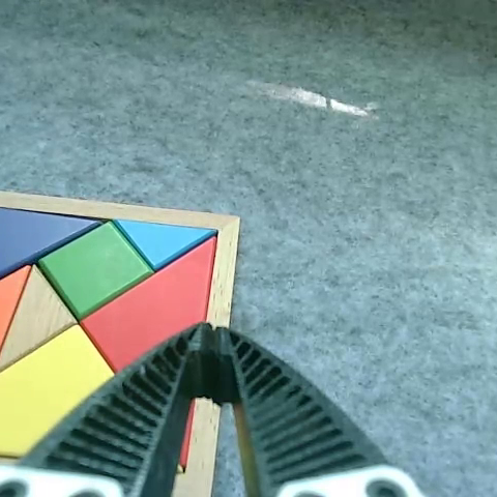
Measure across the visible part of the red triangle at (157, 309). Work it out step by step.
Actual size: about 5.2 cm
Edges: (98, 347), (210, 276)
Apparent size = sqrt((210 - 98)^2 + (347 - 276)^2) = 133 px
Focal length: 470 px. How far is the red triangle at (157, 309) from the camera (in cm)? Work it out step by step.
Distance from the camera = focal length * actual size / apparent size = 470 * 5.2 / 133 = 18.4 cm
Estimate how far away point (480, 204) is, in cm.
24.2
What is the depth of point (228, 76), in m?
0.290
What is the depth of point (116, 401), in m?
0.093
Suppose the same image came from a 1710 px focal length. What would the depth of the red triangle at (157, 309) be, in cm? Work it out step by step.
Distance from the camera = focal length * actual size / apparent size = 1710 * 5.2 / 133 = 66.9 cm
